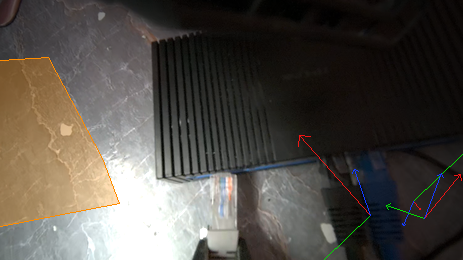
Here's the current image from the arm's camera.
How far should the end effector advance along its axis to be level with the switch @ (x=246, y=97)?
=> About 2.8 centimetres.
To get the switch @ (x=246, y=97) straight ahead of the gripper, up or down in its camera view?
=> Up.
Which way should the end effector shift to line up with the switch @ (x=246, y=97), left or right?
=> Right.
